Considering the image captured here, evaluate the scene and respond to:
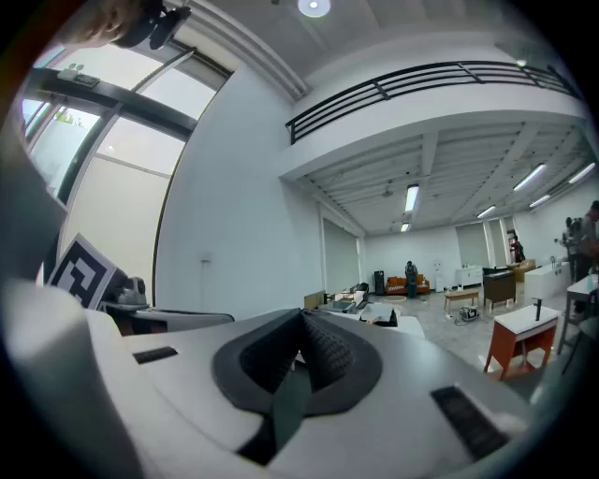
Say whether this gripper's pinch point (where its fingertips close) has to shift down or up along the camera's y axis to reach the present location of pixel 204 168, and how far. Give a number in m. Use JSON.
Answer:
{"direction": "up", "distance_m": 0.658}

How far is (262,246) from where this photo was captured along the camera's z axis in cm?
148.7

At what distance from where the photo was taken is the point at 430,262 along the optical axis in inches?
177.23

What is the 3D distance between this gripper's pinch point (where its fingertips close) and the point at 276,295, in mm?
1577

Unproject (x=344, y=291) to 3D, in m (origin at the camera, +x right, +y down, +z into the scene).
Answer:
(1.318, 1.637, 3.968)

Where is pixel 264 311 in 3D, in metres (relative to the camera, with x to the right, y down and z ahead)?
(-0.380, 0.774, 1.347)

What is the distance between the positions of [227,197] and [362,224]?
4.96 m

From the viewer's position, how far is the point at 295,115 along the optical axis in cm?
239.6

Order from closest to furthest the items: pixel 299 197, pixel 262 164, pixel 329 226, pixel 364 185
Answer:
pixel 262 164, pixel 299 197, pixel 364 185, pixel 329 226

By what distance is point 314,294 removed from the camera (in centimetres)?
213.6

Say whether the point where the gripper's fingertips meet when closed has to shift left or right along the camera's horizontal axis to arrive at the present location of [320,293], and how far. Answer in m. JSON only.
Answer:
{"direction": "right", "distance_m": 0.338}

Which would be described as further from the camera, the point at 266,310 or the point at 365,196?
the point at 365,196

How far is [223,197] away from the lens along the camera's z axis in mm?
1177

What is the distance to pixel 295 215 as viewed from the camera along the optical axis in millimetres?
2081

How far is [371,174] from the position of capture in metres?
2.18

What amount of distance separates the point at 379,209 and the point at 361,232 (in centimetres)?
210.0

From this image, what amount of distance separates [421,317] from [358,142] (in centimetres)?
408.0

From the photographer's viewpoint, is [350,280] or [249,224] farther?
[350,280]

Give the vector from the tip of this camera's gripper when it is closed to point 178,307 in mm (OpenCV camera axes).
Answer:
(-844, 437, 628)

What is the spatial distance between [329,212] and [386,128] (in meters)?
2.37

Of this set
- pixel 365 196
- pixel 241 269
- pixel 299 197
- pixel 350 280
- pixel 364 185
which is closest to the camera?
pixel 241 269

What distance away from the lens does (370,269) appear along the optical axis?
19.607ft

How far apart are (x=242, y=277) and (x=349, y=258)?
4.16 m

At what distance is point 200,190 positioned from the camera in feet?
3.30

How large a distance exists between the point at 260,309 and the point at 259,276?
33.8cm

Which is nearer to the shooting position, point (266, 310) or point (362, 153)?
point (266, 310)

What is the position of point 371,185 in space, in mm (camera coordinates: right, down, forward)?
(1386, -1012, 2530)
